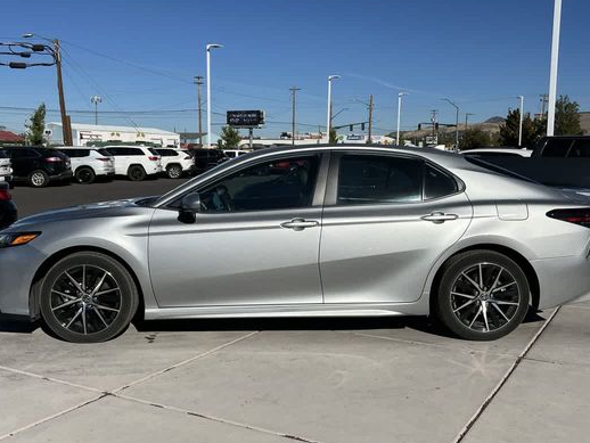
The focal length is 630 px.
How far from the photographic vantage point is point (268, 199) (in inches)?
190

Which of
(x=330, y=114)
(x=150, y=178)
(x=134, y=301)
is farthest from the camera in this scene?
(x=330, y=114)

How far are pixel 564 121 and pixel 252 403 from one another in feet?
210

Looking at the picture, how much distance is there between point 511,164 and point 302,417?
6493 millimetres

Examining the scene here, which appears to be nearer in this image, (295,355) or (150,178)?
(295,355)

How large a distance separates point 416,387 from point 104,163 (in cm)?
2594

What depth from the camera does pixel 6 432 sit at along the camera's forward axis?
134 inches

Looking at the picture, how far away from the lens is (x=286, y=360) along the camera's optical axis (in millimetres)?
4487

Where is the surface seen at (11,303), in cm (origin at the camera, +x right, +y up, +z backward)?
(-216, -63, -476)

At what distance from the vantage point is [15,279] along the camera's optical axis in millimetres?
4746

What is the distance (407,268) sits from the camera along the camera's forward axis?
4.72 metres

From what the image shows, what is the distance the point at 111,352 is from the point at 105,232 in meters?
0.90

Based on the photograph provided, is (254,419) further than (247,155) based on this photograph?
No

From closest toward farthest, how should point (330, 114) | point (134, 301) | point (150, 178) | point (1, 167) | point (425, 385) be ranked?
point (425, 385), point (134, 301), point (1, 167), point (150, 178), point (330, 114)

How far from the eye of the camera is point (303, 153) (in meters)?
4.94

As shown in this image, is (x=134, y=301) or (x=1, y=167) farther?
(x=1, y=167)

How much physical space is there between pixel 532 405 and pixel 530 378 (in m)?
0.45

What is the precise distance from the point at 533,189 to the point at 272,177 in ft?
6.74

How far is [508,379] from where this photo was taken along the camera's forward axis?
4.14 m

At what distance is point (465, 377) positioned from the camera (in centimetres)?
418

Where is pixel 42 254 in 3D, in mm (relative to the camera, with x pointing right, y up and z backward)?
(-1909, -250, -4721)

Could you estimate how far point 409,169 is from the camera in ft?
16.2

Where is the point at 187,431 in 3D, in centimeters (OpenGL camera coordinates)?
(-59, -114, -341)
